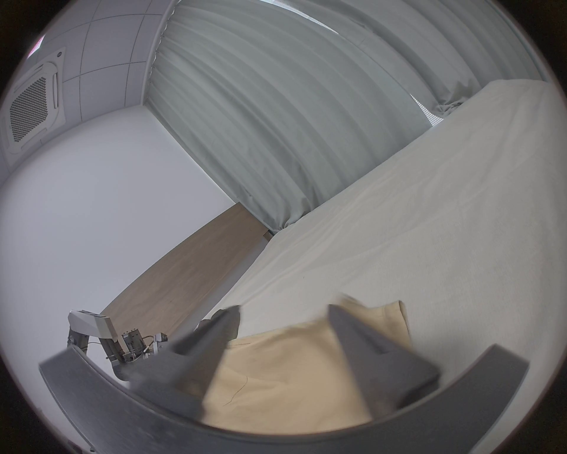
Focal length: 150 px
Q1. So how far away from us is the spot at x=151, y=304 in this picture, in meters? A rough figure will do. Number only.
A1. 0.69

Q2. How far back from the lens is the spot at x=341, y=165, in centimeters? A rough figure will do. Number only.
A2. 88

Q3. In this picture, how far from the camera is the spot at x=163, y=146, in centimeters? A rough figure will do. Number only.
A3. 125

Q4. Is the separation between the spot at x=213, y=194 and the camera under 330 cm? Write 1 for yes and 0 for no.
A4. 1

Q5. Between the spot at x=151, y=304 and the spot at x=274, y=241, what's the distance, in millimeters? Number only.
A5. 961

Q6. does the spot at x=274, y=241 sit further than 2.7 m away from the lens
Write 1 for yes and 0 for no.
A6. 0

